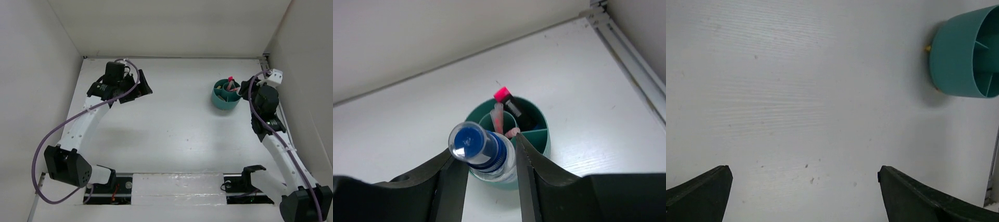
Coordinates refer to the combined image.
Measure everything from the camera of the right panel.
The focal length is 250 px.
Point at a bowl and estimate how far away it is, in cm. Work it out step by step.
Pixel: (966, 54)
Edges: (971, 11), (971, 97)
Apparent span = 97 - 11 = 86 px
Actual span ≈ 13.6 cm
Depth = focal length × actual span / apparent span = 250 × 13.6 / 86 = 39.5 cm
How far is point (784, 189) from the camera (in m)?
0.377
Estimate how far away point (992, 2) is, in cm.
52.6
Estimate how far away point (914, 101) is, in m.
0.473
